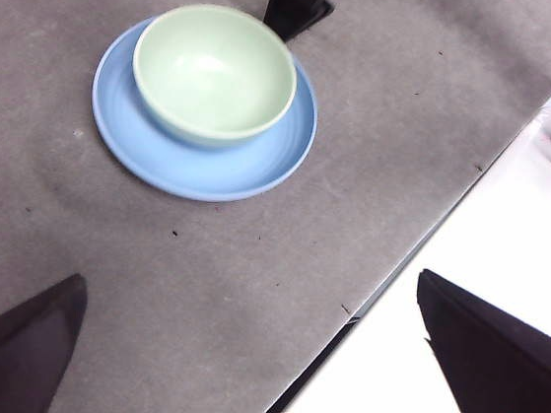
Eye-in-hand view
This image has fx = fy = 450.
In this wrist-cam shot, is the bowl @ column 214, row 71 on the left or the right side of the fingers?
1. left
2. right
1. left

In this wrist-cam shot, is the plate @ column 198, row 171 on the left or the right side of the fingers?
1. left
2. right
1. left

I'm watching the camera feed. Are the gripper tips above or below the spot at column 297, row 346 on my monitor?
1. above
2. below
1. above

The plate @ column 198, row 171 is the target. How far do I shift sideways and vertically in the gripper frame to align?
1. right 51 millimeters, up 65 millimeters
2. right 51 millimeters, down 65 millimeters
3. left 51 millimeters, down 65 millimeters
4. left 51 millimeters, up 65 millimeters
3. left 51 millimeters, down 65 millimeters

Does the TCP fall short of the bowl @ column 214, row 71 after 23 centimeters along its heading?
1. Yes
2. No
1. Yes

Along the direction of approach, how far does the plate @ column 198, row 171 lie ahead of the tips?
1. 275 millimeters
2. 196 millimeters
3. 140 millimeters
1. 275 millimeters

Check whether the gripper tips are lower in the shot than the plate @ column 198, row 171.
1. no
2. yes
2. yes

